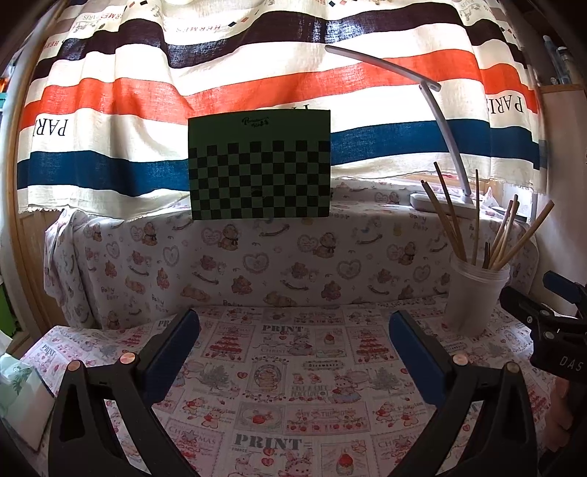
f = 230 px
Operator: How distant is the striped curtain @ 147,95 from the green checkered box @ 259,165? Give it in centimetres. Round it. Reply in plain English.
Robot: Straight-line distance, the green checkered box @ 259,165 to the striped curtain @ 147,95: 23 centimetres.
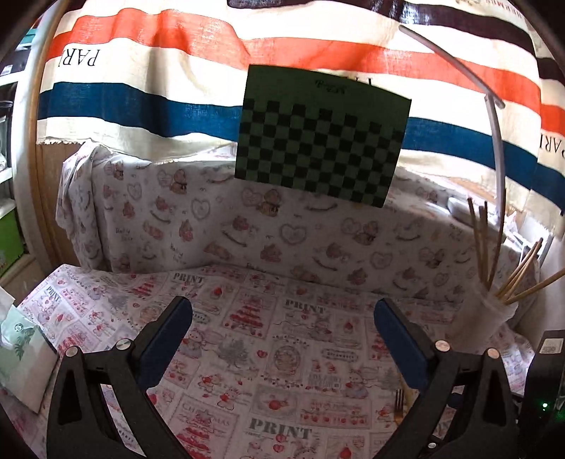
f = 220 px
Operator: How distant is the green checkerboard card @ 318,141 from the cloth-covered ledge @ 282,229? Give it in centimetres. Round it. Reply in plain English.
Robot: Straight-line distance, the cloth-covered ledge @ 282,229 to the green checkerboard card @ 318,141: 12 centimetres.
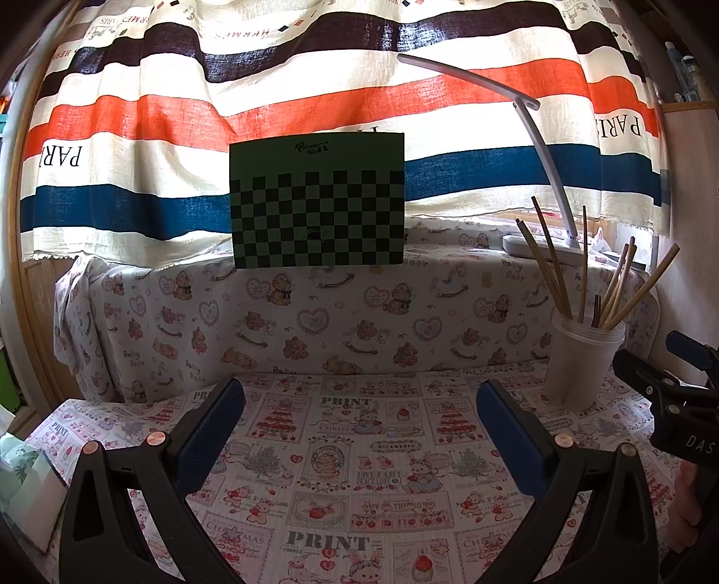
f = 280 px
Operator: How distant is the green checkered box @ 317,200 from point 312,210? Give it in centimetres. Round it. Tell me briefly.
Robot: Straight-line distance, point 312,210 to the green checkered box @ 317,200: 1 centimetre.
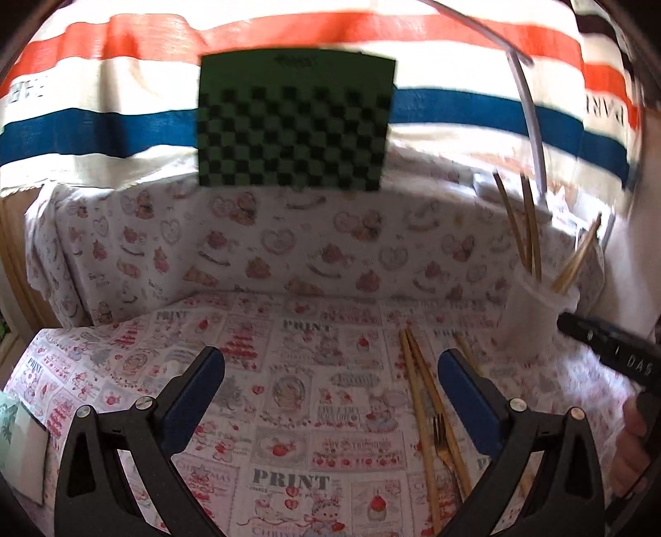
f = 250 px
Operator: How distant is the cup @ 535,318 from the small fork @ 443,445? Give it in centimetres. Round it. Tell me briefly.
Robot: Straight-line distance, the small fork @ 443,445 to the cup @ 535,318: 17 centimetres.
